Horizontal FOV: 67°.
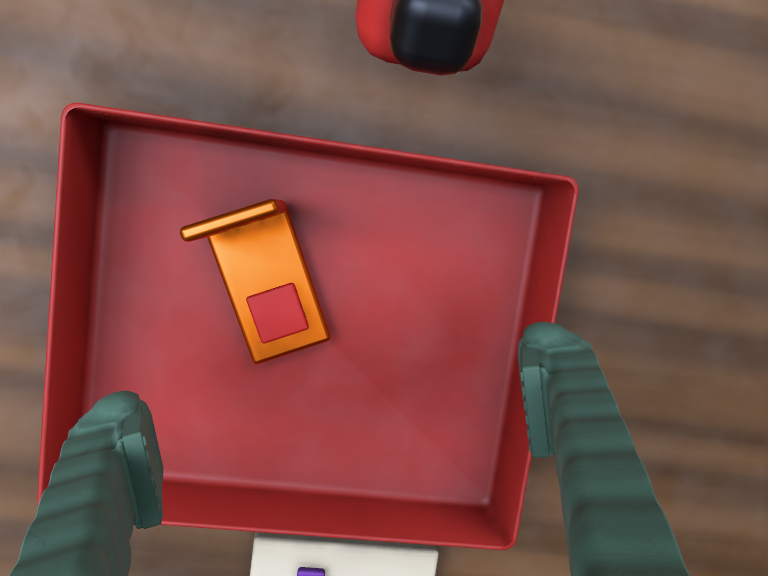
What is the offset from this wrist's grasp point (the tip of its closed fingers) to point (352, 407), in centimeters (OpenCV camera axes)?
(-0.3, 3.0, 13.9)

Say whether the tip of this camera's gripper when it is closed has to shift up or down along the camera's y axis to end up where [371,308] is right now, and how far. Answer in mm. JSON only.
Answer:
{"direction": "up", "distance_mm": 33}

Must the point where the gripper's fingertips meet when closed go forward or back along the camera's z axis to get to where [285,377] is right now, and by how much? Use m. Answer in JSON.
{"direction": "forward", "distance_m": 0.133}

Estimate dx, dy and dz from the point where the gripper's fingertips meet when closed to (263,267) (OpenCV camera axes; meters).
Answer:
(-0.055, -0.058, 0.113)

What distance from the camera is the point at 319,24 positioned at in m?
0.336

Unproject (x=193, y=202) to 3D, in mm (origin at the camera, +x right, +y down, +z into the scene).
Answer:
(-113, -51, 341)

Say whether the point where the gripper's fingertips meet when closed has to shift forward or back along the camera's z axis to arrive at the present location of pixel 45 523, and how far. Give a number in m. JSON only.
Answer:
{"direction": "back", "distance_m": 0.093}

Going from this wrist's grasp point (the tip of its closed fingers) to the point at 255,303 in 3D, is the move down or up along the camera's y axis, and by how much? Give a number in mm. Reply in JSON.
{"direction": "up", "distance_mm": 37}

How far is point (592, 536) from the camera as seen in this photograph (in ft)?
0.333

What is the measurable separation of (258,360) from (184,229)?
0.333 feet

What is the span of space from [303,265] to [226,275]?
0.149ft

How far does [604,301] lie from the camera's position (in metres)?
0.377

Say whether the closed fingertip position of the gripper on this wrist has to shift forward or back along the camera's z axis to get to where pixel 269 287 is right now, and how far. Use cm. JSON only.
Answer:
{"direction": "forward", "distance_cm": 11.5}

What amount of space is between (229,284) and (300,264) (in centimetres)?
4.3

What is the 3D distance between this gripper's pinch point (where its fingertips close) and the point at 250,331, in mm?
135

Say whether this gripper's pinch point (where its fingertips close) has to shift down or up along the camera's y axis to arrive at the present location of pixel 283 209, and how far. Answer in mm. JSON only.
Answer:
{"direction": "up", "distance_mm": 89}

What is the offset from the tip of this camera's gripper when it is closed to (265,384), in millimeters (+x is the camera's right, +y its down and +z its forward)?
(-58, 14, 132)

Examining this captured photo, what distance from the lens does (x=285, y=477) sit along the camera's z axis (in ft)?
1.215

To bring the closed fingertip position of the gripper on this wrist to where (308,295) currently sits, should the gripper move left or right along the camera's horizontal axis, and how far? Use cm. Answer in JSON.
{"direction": "left", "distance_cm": 2.9}

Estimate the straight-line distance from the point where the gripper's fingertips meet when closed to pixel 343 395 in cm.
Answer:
14.0
